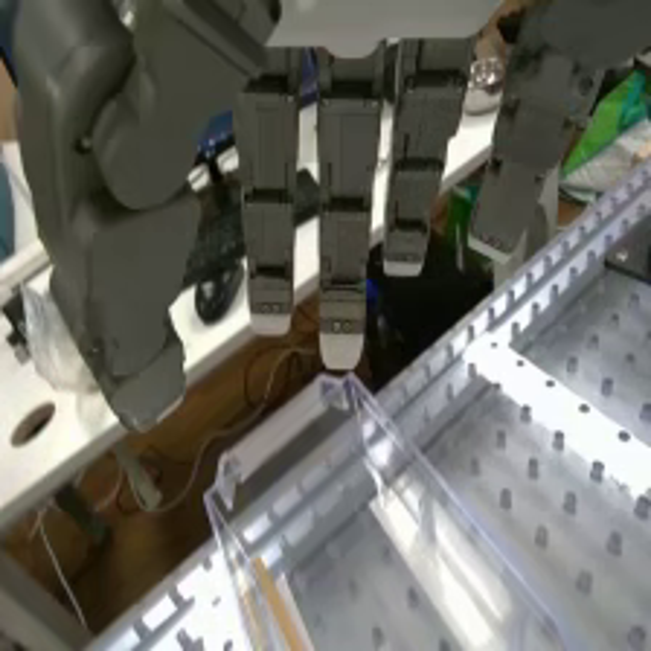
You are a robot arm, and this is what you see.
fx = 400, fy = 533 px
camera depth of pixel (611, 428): 25.5 centimeters
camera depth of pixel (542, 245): 97.9 centimeters
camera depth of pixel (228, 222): 77.8 centimeters
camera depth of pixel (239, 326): 56.9 centimeters
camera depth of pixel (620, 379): 27.5 centimeters
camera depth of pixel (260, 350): 182.1 centimeters
